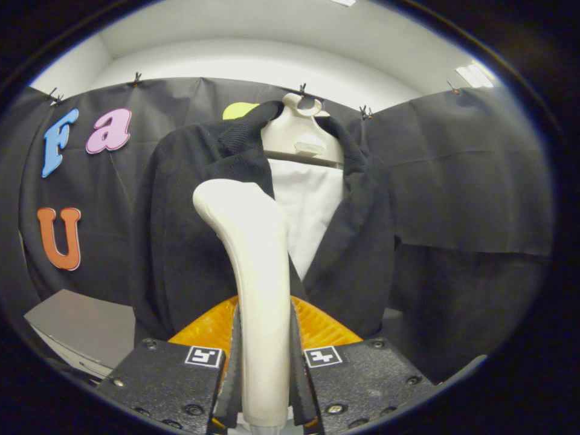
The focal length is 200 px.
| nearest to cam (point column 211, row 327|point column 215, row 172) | point column 211, row 327 |
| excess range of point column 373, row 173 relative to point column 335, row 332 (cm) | 21 |
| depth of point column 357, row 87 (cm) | 87 |
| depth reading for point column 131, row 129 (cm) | 45 |
